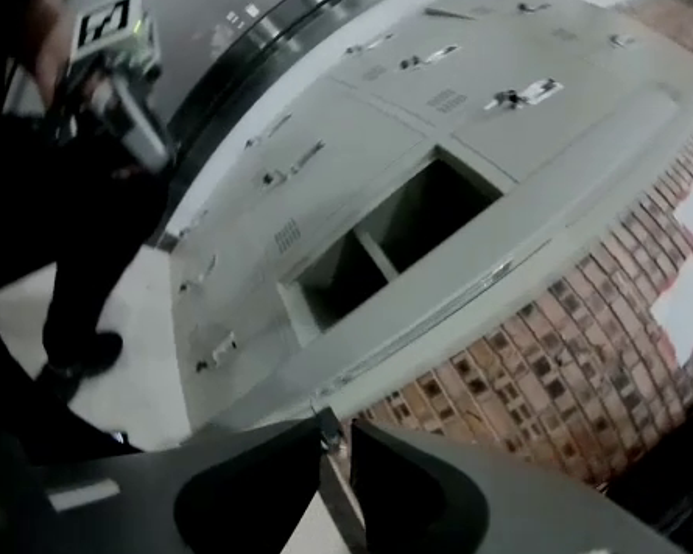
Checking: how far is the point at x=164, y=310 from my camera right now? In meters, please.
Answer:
Looks like 0.741 meters.
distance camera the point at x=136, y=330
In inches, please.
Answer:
Looks like 23.9 inches.
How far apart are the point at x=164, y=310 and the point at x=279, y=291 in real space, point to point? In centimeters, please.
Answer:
Estimated: 60.5 centimeters.
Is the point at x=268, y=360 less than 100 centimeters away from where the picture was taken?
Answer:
Yep
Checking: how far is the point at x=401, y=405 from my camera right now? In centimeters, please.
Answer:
It's about 67.3 centimeters away.
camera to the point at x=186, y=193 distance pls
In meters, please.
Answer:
It's about 0.799 meters away.
